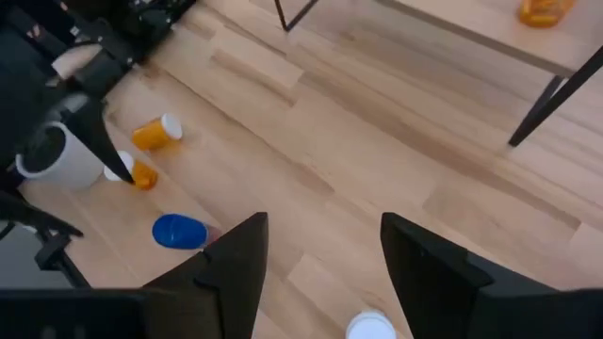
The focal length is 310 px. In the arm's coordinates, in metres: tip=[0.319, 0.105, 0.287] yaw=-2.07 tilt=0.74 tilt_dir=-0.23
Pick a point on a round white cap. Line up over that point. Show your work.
Round white cap: pixel (171, 122)
Where the gripper would land: (364, 265)
Error right in the picture ≈ -0.287 m
Error up in the picture ≈ 0.221 m
Picture right, in the arm's axes = (cos(yaw), sin(yaw)) = (cos(-2.07), sin(-2.07)) = (-0.479, -0.878)
Picture up, in the arm's axes = (-sin(yaw), cos(yaw)) = (0.878, -0.479)
Move = error right × picture right + error up × picture up = -0.287 × (-0.479, -0.878) + 0.221 × (0.878, -0.479) = (0.332, 0.146) m
New position = tip + move = (0.319, 0.105) + (0.332, 0.146) = (0.651, 0.251) m
Length of the move = √(0.332² + 0.146²) = 0.363 m
Lined up to begin with (within 0.02 m)? 0.363 ≥ 0.02, so no
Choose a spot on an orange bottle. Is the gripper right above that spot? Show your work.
Orange bottle: pixel (539, 15)
Where the gripper would land: (364, 265)
Error right in the picture ≈ 0.181 m
Error up in the picture ≈ 0.211 m
Picture right, in the arm's axes = (cos(yaw), sin(yaw)) = (cos(-2.07), sin(-2.07)) = (-0.479, -0.878)
Picture up, in the arm's axes = (-sin(yaw), cos(yaw)) = (0.878, -0.479)
Move = error right × picture right + error up × picture up = 0.181 × (-0.479, -0.878) + 0.211 × (0.878, -0.479) = (0.099, -0.260) m
New position = tip + move = (0.319, 0.105) + (0.099, -0.260) = (0.418, -0.155) m
Length of the move = √(0.099² + (-0.260)²) = 0.278 m
Lined up (within 0.02 m)? 0.278 ≥ 0.02, so no
